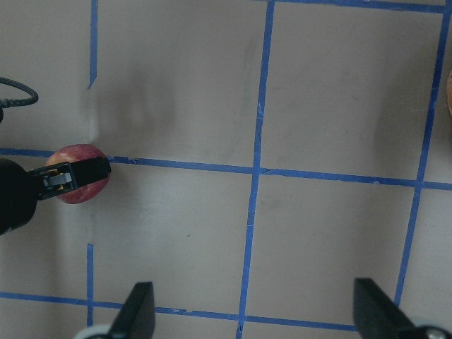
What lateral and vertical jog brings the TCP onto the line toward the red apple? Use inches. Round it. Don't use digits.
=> Nine inches left, two inches up
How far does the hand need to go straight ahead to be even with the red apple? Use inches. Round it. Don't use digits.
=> Eleven inches
